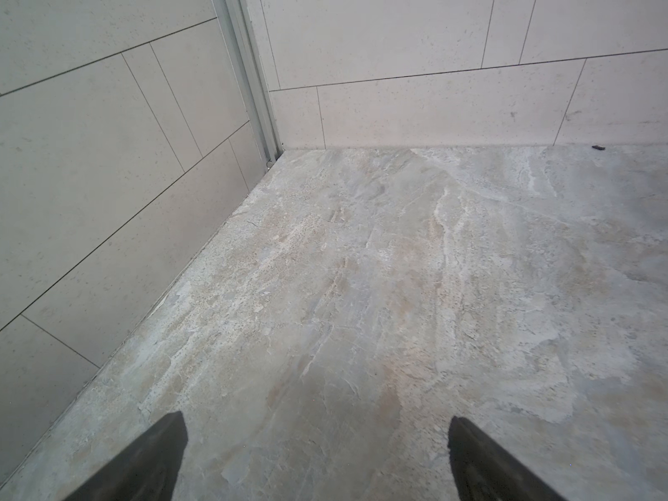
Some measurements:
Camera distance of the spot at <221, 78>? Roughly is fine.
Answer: About 14 in
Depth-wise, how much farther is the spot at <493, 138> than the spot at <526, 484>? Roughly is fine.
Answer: About 12 in
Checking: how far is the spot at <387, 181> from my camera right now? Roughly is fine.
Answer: About 13 in
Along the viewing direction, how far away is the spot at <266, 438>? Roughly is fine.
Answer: About 6 in
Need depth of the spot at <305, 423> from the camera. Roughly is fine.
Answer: About 7 in
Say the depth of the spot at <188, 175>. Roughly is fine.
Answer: About 13 in
